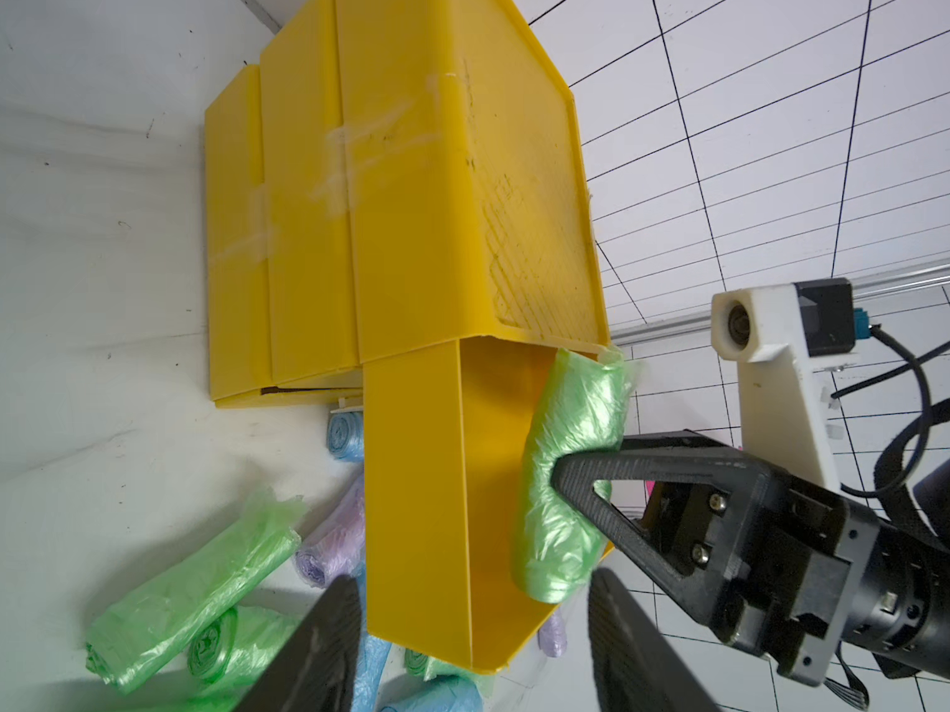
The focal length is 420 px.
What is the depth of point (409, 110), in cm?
18.7
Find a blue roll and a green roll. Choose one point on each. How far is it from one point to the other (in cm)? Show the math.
Blue roll: pixel (347, 445), depth ~ 34.4 cm
Green roll: pixel (151, 623), depth ~ 21.5 cm
Difference across the image ~ 8.8 cm
Depth difference = 34.4 - 21.5 = 12.9 cm
Straight-line distance = sqrt(difference across the image**2 + depth difference**2) = sqrt(8.8**2 + 12.9**2) = 15.6 cm
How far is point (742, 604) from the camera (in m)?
0.160
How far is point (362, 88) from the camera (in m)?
0.205
